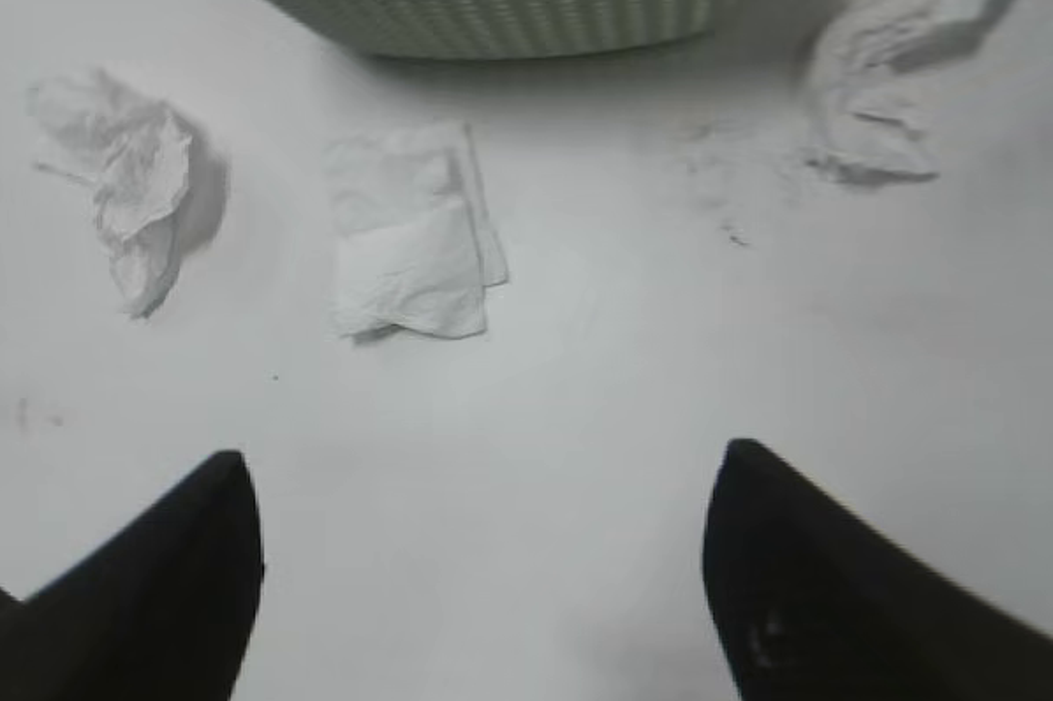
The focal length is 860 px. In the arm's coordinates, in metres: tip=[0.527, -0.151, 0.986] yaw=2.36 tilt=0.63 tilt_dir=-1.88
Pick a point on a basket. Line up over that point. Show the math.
Basket: pixel (490, 0)
Spot straight below the gripper: (647, 471)
Offset right in the image: about -0.040 m
Offset up in the image: about 0.154 m
Image right, in the arm's axes = (cos(yaw), sin(yaw)) = (cos(2.36), sin(2.36)) = (-0.710, 0.704)
Image up, in the arm's axes = (-sin(yaw), cos(yaw)) = (-0.704, -0.710)
Move = offset right * image right + offset up * image up = -0.040 * (-0.710, 0.704) + 0.154 * (-0.704, -0.710) = (-0.080, -0.137) m
New position = tip + move = (0.527, -0.151) + (-0.080, -0.137) = (0.447, -0.288) m
Length of the move = sqrt((-0.080)^2 + (-0.137)^2) = 0.159 m
Lined up before moving (within 0.02 m)? 0.159 >= 0.02, so no
